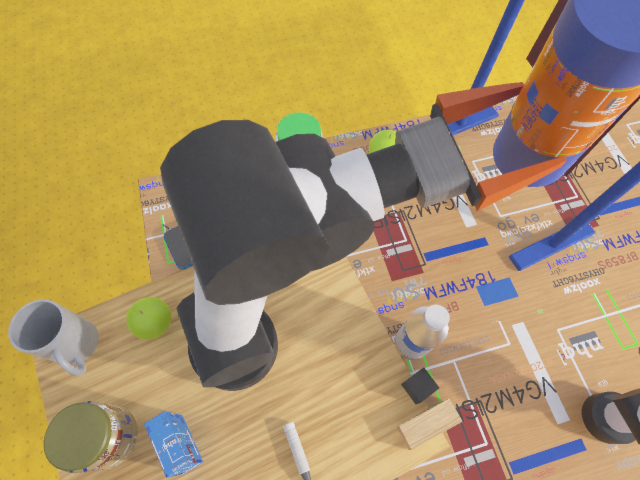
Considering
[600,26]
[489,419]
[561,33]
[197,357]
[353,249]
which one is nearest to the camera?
[600,26]

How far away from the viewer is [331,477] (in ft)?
2.01

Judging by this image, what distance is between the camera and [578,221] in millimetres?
673

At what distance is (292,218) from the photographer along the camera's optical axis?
0.31 m

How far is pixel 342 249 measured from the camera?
46.9cm

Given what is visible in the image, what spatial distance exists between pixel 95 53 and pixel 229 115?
73.5cm

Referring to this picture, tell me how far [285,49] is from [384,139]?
1499mm

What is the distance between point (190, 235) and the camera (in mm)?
318

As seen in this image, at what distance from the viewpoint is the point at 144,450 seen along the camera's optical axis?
625 mm

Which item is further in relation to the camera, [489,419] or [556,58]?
[489,419]

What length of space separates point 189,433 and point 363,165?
456 mm

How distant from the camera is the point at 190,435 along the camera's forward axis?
2.053 feet

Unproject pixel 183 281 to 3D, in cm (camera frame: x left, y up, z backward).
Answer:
(22.4, -6.8, -72.9)

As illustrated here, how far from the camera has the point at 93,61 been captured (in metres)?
2.03

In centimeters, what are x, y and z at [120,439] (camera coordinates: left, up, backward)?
(25.7, -25.7, -57.2)

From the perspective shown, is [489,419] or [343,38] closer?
[489,419]

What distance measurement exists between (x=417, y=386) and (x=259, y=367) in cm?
22.5

